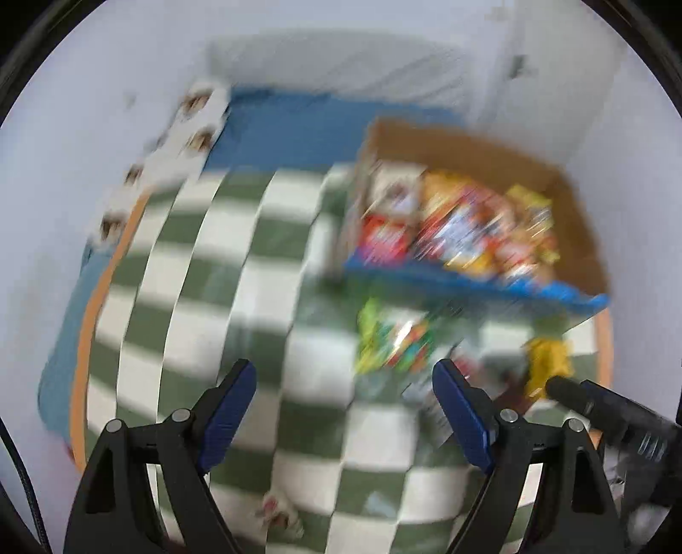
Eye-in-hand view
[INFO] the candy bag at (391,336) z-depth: 0.278 m
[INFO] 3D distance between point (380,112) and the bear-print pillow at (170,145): 1.003 m
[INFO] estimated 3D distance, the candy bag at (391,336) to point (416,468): 0.156 m
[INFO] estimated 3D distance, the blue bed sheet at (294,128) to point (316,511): 1.254 m
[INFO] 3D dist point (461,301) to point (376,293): 0.081 m
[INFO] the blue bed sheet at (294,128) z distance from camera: 0.995 m
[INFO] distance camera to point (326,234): 0.318 m
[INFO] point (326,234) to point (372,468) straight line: 0.278 m
